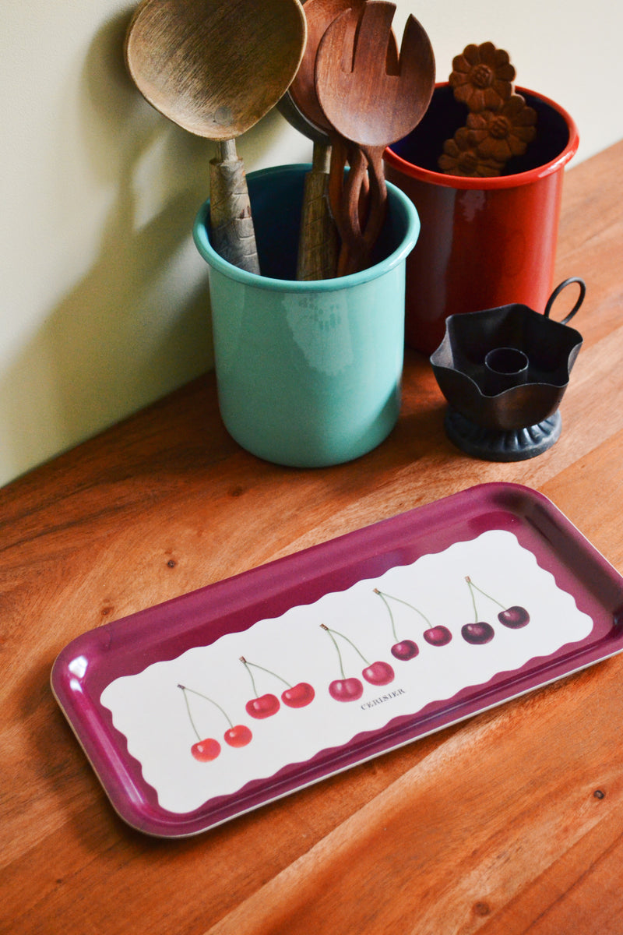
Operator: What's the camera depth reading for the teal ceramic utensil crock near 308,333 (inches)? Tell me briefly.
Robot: The camera is 29.8 inches from the teal ceramic utensil crock near 308,333.
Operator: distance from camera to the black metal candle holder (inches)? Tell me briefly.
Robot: The camera is 31.8 inches from the black metal candle holder.
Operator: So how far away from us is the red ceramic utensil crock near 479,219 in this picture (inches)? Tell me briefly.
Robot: Roughly 32.4 inches from the viewpoint.
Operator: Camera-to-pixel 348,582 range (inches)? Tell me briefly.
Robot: Pixel 348,582 sits about 29.8 inches away.
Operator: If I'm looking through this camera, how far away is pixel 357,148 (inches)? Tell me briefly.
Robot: Somewhere near 30.1 inches.
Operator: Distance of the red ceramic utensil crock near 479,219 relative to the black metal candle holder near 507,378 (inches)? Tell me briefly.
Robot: The distance is about 3.8 inches.
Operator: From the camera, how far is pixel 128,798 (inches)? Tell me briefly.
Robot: 26.3 inches or so.
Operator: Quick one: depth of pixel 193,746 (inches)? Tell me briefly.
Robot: The camera is 27.1 inches from pixel 193,746.
